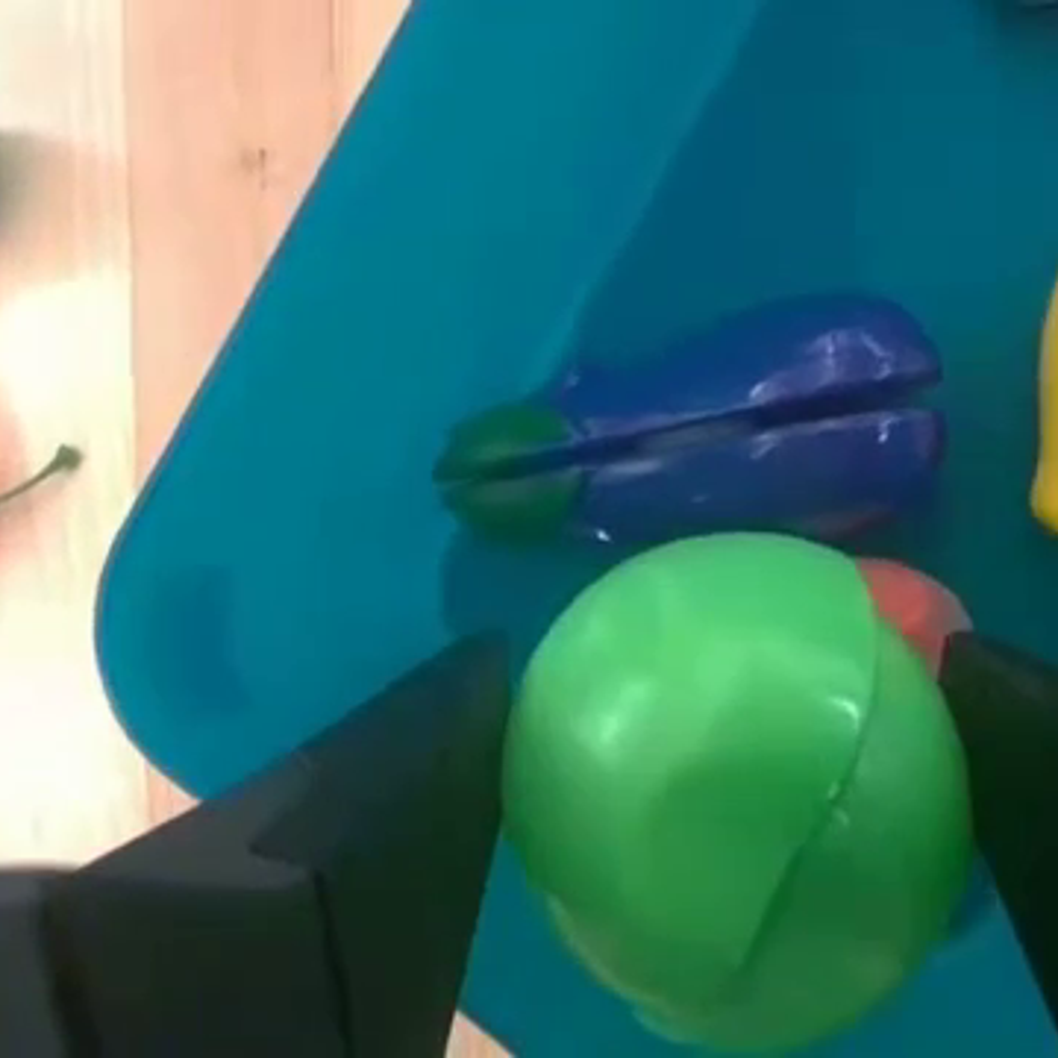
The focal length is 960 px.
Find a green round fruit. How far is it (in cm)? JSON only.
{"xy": [730, 771], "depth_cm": 8.1}
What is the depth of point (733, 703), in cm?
8.2
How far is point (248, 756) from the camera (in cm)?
12.2
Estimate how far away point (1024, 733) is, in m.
0.082
